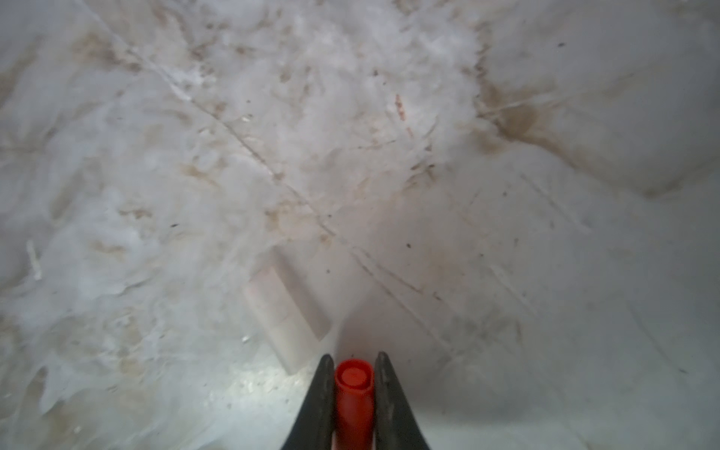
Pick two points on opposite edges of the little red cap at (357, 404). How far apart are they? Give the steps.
True size ≈ 1.1 cm
Edge pixels: (336, 405), (373, 404)
Size in the image = √((373 - 336)² + (405 - 404)²) = 37 px
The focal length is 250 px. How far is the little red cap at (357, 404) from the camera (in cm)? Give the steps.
Distance = focal length × true size / size in the image = 250 × 1.1 / 37 = 7.4 cm
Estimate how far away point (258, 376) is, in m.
0.11
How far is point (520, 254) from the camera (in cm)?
9.3
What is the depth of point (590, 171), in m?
0.09
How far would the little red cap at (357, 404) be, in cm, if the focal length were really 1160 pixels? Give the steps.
Distance = focal length × true size / size in the image = 1160 × 1.1 / 37 = 34.5 cm
